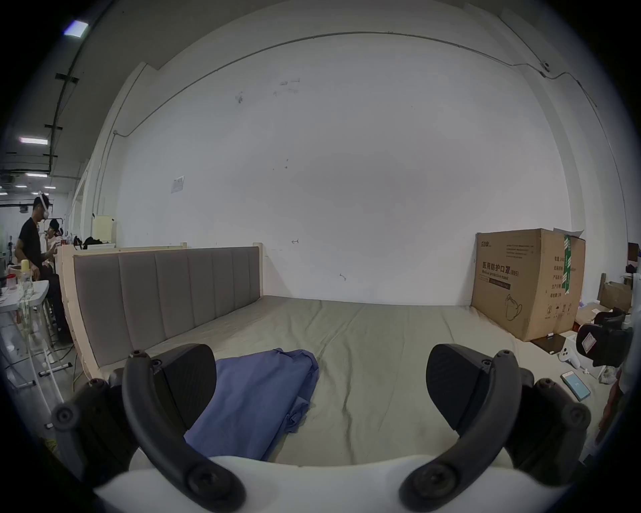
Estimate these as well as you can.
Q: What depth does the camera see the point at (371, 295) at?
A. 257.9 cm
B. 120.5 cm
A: B.
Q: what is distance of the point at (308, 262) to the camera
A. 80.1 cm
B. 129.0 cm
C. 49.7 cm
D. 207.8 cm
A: B.
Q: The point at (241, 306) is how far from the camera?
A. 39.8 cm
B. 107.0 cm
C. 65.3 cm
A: B.
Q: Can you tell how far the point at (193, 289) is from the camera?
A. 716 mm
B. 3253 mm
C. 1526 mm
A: A.
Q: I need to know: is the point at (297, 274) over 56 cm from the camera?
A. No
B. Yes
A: B.
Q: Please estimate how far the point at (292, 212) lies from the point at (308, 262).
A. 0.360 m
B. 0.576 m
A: A.
